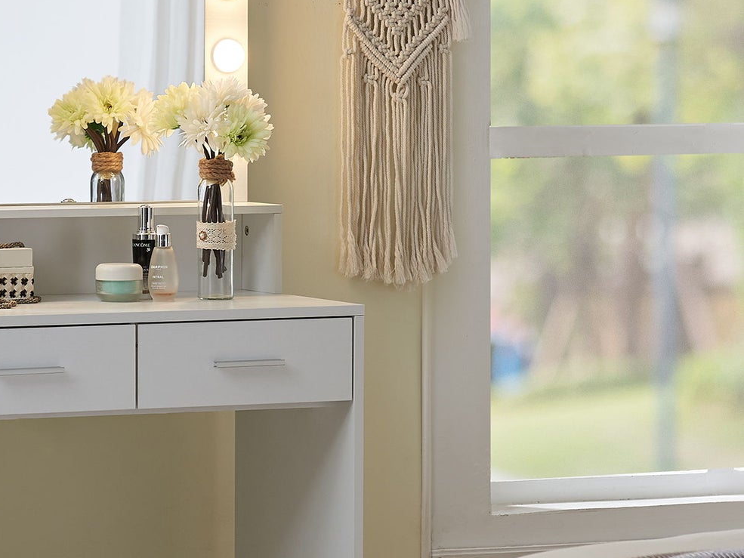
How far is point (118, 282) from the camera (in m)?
5.499
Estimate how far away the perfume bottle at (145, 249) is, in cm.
568.8
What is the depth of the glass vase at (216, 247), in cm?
565.1
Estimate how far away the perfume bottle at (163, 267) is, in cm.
561.5
